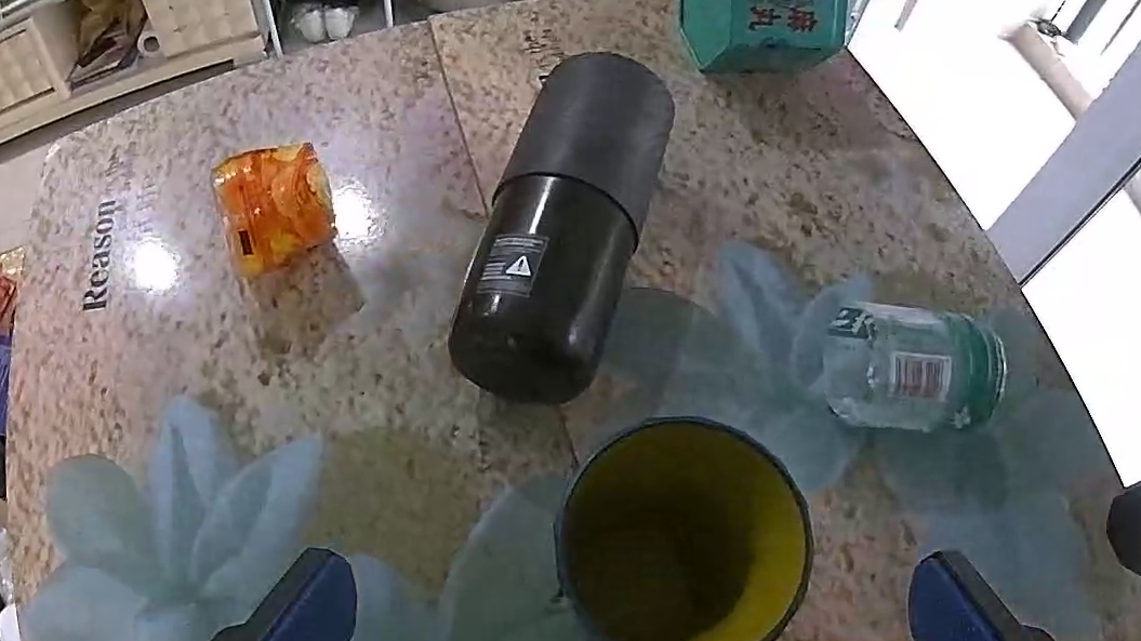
Two claims: the black flask is to the left of the orange packet at pixel [274, 208], or the black flask is to the right of the orange packet at pixel [274, 208], from the camera's view. Which direction appears in the true claim: left or right? Format: JSON
Answer:
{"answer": "right"}
Which piece, left or right, would the green lid land in if the picture were sliced top to bottom at a point between the green lid and the black flask? Format: JSON
Answer:
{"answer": "right"}
If someone named the wrong side of the green lid for the orange packet at pixel [274, 208] from the camera's view, which side would a correction say: right or left? Format: JSON
Answer:
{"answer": "left"}
Reading the photo row by row from the bottom, which of the green lid or the black flask would you reach first? Format: JSON
Answer:
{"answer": "the green lid"}
If this image were projected onto a see-through screen, is the green box at pixel [763, 0] on the left or right for viewers behind the screen? Format: JSON
Answer:
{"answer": "left"}
If you scatter-plot the objects' pixel coordinates on matplotlib's default y-up axes without inverting them, which of the black flask or the green lid is plotted higher? Format: JSON
Answer:
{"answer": "the green lid"}
